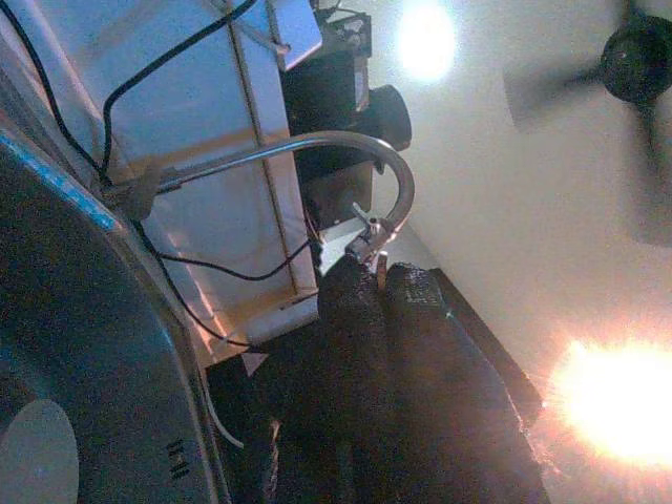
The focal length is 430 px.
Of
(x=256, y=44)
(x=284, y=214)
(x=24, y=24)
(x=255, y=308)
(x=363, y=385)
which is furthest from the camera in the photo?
(x=255, y=308)

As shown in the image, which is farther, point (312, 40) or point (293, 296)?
point (293, 296)

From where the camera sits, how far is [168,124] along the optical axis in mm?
472

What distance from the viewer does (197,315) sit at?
0.715 meters

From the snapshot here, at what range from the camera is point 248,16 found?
1.345 feet

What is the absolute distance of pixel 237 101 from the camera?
19.06 inches

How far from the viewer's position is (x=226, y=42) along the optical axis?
16.87 inches

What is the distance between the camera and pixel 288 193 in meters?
0.604

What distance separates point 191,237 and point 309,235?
0.179 metres

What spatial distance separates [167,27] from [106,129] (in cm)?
12.1

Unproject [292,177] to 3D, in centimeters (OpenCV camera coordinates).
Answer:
(-6.6, -10.5, 58.8)

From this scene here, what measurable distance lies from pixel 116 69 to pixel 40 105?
79mm

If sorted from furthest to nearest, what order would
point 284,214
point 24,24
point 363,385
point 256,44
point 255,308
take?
point 255,308 → point 284,214 → point 256,44 → point 24,24 → point 363,385

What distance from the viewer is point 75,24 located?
374 mm

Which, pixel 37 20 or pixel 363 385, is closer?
pixel 363 385

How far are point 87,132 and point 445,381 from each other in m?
0.475

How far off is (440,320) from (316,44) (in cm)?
43.8

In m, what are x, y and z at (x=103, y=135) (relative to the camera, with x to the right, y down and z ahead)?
(-0.247, -0.123, 0.441)

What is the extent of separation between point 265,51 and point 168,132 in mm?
143

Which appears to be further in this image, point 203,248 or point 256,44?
point 203,248

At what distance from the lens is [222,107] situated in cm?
48.2

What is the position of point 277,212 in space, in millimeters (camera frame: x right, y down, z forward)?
(-91, -60, 625)

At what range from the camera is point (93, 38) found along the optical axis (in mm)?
385
